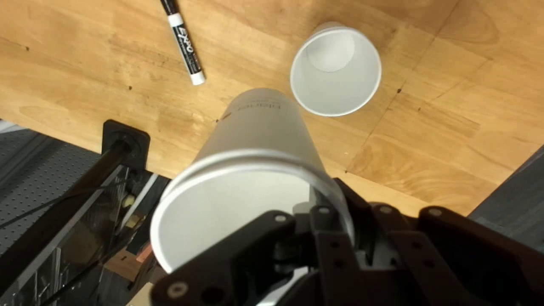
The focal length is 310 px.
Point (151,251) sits 1213 mm from the camera.
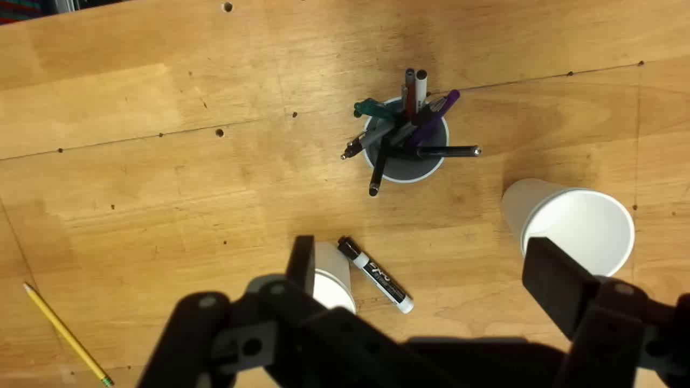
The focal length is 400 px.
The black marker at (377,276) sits 469 mm from the camera.
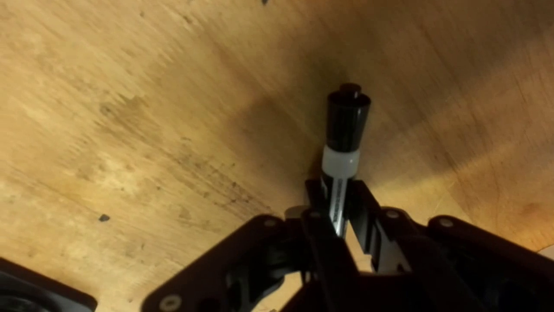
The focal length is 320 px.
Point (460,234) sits 113 mm from the camera.
